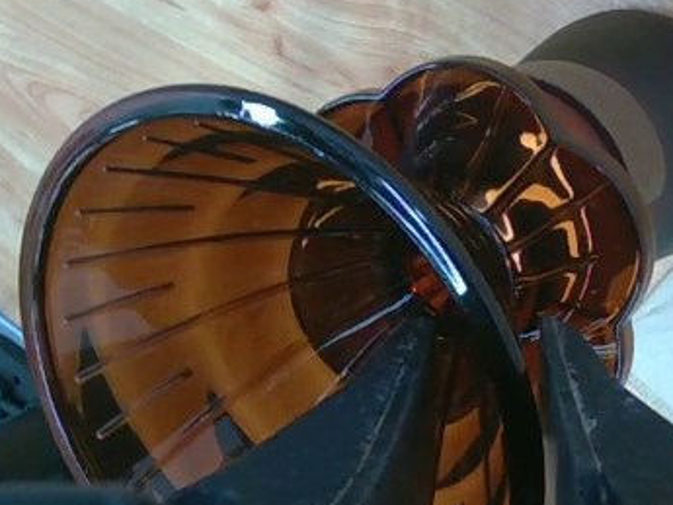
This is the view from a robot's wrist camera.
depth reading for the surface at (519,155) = 16.0 cm
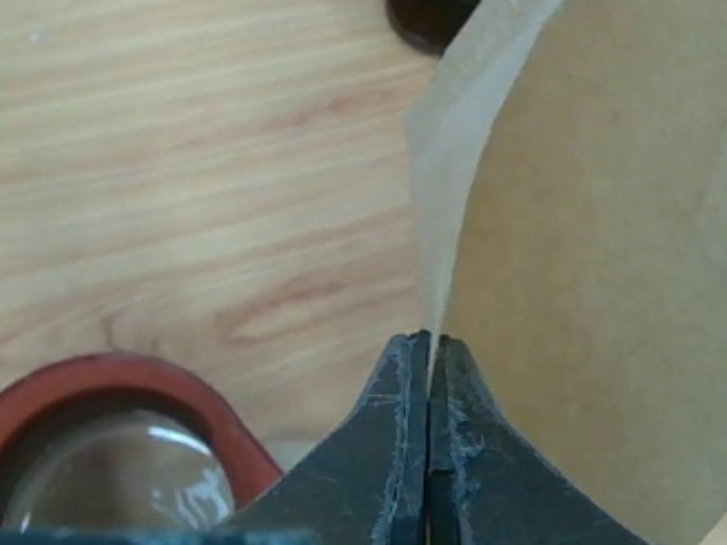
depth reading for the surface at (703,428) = 14.9 cm
